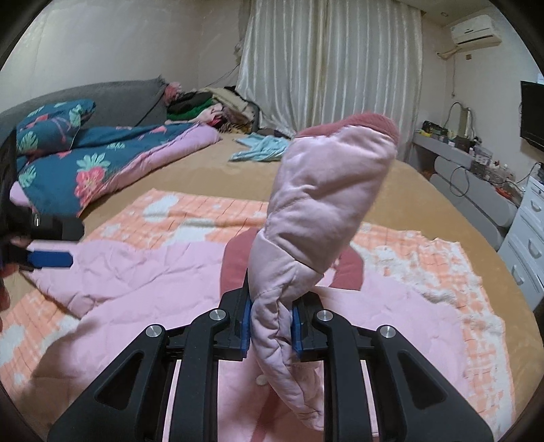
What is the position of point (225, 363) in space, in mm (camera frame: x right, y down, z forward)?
(-51, 159, 194)

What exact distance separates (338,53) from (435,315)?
8.697 ft

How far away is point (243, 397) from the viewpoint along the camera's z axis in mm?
160

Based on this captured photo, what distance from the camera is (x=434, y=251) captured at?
390 mm

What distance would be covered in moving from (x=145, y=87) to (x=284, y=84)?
5.079 feet

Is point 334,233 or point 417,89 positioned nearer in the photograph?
point 334,233

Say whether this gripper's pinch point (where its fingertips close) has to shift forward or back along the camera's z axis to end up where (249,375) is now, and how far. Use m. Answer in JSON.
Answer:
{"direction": "forward", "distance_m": 0.054}

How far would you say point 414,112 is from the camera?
73.28 inches

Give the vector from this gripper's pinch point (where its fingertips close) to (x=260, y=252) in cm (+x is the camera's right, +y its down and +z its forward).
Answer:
(-0.5, -2.4, -4.4)

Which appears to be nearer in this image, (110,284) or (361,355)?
(361,355)

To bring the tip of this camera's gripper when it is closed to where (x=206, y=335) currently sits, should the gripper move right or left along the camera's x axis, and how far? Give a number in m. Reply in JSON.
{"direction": "left", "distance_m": 0.023}

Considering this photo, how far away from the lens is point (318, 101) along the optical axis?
2112mm

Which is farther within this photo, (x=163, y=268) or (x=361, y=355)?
(x=163, y=268)

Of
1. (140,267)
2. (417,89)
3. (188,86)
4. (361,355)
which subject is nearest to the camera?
(361,355)

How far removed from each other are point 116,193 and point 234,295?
0.775m

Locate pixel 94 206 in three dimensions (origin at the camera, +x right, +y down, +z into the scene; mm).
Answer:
(-608, -56, 527)

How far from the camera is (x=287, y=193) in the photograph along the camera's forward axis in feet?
0.272

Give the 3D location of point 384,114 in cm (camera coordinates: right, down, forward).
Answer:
(136.6, -130.3, 198.5)

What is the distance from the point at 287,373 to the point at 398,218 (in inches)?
23.58

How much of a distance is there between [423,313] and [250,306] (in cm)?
30.2

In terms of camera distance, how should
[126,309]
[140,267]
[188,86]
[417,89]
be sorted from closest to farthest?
[126,309], [140,267], [417,89], [188,86]

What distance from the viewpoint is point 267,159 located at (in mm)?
917

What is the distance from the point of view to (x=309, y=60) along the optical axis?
184.4 centimetres

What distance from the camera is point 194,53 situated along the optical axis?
6.524 ft

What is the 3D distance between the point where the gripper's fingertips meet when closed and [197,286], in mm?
201

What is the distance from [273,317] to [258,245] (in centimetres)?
3.0

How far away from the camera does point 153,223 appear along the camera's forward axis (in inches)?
18.00
